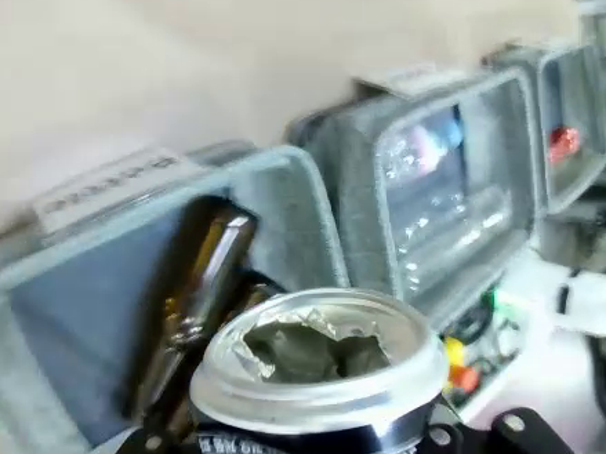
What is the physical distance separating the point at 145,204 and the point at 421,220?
0.364 metres

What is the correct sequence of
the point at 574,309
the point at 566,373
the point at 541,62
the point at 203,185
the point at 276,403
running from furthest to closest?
1. the point at 566,373
2. the point at 574,309
3. the point at 541,62
4. the point at 203,185
5. the point at 276,403

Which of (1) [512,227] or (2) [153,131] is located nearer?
(2) [153,131]

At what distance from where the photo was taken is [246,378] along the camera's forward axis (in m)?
0.099

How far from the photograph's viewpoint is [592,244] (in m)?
2.795

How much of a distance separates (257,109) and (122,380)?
267 mm

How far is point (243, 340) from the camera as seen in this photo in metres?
0.111

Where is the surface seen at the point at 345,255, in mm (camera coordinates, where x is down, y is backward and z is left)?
(26, -458, -39)

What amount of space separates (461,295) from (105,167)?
15.24 inches

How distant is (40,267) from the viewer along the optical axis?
0.877 feet

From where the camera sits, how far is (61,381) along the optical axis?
357 mm

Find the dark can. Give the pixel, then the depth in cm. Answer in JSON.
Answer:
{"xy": [312, 403], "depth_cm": 9.0}

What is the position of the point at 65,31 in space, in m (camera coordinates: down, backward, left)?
(-0.154, -0.336, 0.179)

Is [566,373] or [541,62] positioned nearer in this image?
[541,62]

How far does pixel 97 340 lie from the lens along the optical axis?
0.373 meters

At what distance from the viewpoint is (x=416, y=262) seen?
546 millimetres

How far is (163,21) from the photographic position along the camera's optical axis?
383mm
